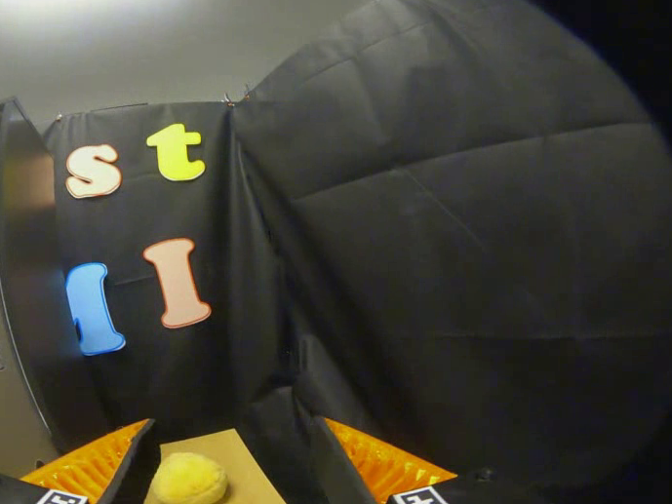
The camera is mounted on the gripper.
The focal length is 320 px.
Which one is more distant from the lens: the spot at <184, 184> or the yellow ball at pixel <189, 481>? spot at <184, 184>
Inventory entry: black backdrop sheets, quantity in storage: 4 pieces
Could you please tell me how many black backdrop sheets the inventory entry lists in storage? The inventory entry lists 4 pieces in storage.
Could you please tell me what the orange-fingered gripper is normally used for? Grasping and holding objects.
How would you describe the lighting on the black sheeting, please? Dim, with some soft sheen.
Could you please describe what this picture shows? A gripper with two orange fingers is near a rounded yellow object on a tan surface, with colourful cut-out letters on black sheeting behind it.
